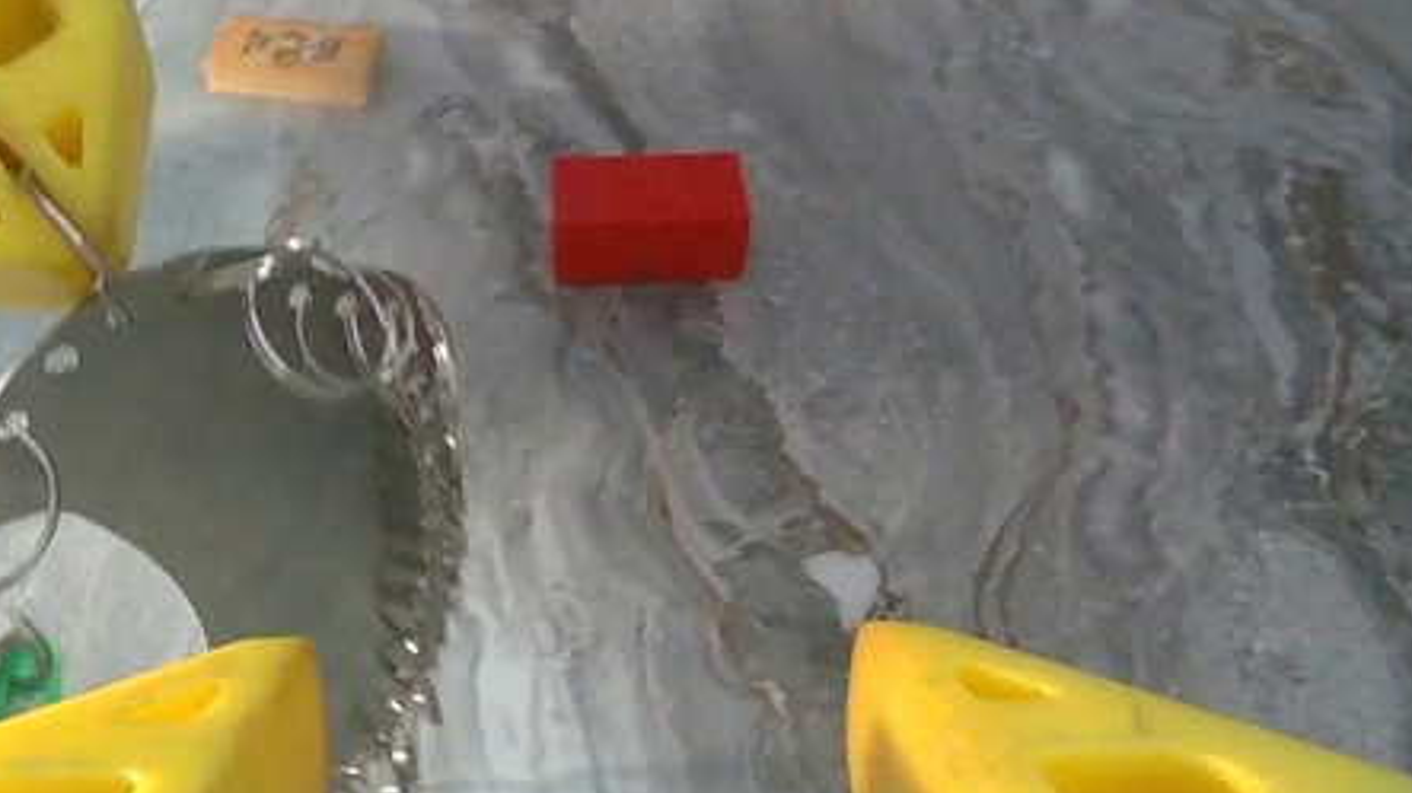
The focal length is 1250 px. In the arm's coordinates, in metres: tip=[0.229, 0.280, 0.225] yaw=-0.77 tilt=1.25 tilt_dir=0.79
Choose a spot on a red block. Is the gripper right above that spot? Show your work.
Red block: pixel (667, 218)
Spot straight below the gripper: below the image
Offset right in the image ≈ 0.030 m
Offset up in the image ≈ 0.229 m
Image right, in the arm's axes = (cos(yaw), sin(yaw)) = (cos(-0.77), sin(-0.77)) = (0.718, -0.696)
Image up, in the arm's axes = (-sin(yaw), cos(yaw)) = (0.696, 0.718)
Move = offset right × image right + offset up × image up = 0.030 × (0.718, -0.696) + 0.229 × (0.696, 0.718) = (0.181, 0.144) m
Goal = tip + move = (0.229, 0.280) + (0.181, 0.144) = (0.410, 0.424) m
Length of the move = √(0.181² + 0.144²) = 0.231 m
Lined up (within 0.02 m)? 0.231 ≥ 0.02, so no
